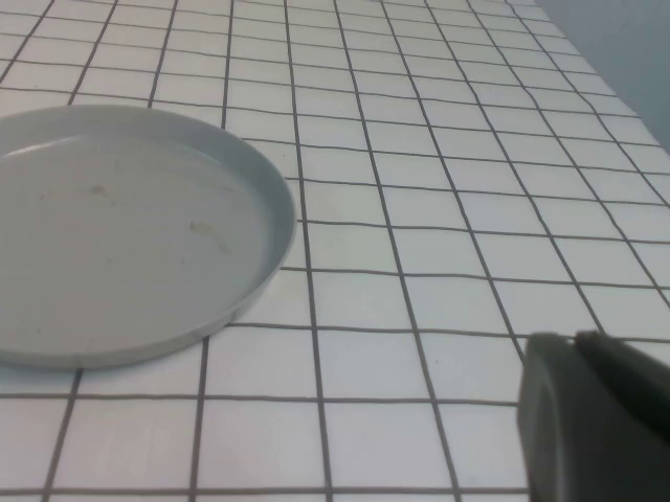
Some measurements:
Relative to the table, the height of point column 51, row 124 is 15 millimetres.
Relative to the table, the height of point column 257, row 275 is 0 millimetres.
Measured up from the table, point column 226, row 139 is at 18 millimetres.
